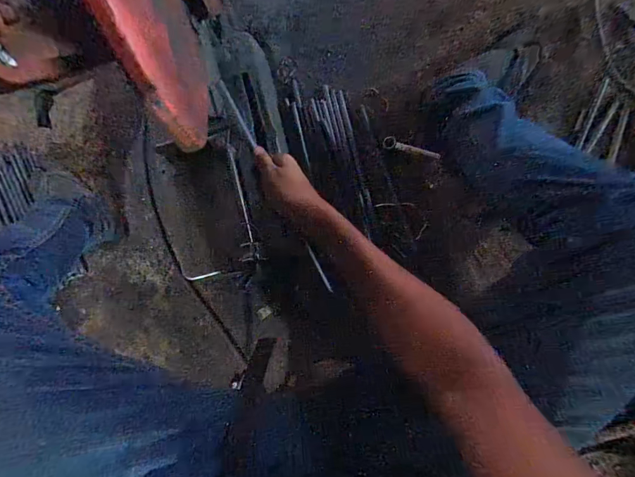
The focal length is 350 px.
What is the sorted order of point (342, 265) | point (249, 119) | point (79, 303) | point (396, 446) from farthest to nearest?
point (79, 303) → point (249, 119) → point (342, 265) → point (396, 446)

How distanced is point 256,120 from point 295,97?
107mm

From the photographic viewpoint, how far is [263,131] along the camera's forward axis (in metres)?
0.689

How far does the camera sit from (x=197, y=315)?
75.8 centimetres

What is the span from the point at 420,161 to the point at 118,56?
52.3cm

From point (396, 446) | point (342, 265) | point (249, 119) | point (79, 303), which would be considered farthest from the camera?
point (79, 303)

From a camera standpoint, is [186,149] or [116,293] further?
[116,293]

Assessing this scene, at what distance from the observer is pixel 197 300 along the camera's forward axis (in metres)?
0.758

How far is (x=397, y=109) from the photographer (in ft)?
2.308

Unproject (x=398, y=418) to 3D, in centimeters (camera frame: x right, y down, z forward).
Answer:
(7.9, 17.5, 34.5)

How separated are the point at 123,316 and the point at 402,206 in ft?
2.119

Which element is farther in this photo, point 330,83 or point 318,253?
point 330,83

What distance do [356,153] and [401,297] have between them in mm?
410

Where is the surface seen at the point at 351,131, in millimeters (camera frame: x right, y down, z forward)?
(68, -218, 723)

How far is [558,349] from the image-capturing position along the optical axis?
465 mm

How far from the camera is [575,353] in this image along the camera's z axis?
44.4cm

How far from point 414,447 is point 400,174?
1.613 ft

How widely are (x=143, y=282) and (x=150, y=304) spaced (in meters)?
0.052

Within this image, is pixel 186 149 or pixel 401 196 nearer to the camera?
pixel 186 149

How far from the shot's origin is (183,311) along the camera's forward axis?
29.84 inches

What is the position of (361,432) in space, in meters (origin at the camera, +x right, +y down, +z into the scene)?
(0.044, 0.197, 0.359)

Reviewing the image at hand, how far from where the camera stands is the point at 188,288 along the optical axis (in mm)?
760

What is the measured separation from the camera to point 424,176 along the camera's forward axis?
0.665m
